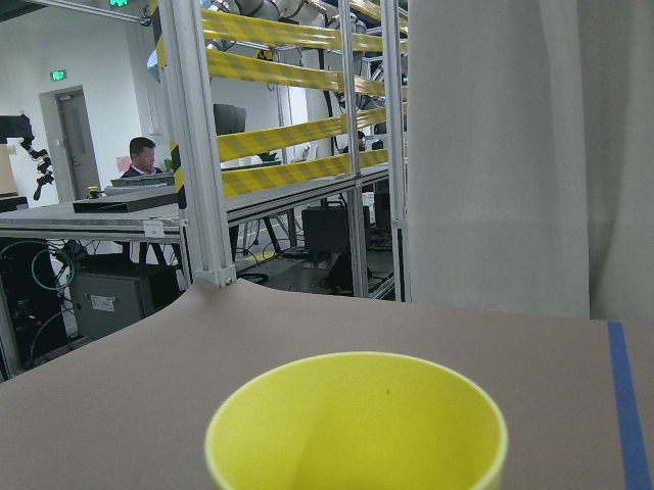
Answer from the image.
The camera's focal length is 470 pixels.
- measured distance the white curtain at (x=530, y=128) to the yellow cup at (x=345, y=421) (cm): 85.2
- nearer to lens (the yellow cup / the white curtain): yellow cup
